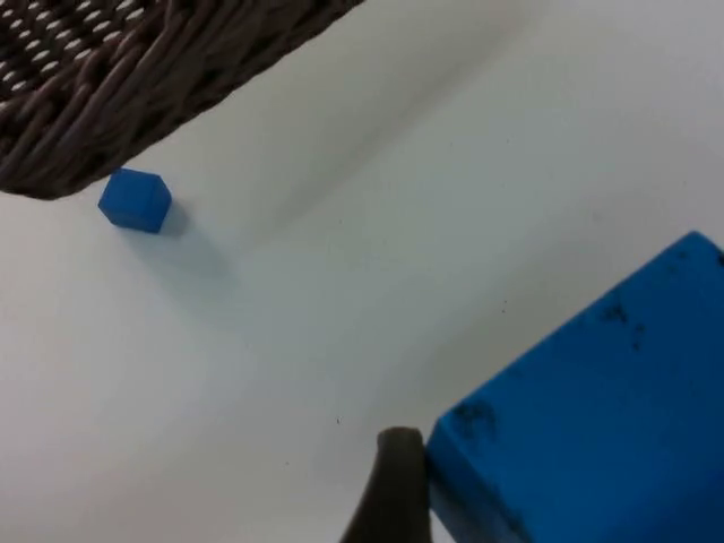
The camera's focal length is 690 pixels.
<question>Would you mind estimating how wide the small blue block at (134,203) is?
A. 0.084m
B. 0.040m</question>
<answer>B.</answer>
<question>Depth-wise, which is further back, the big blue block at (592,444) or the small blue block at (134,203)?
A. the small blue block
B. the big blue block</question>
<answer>A.</answer>
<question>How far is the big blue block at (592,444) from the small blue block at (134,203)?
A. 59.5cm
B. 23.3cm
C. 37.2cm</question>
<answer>C.</answer>
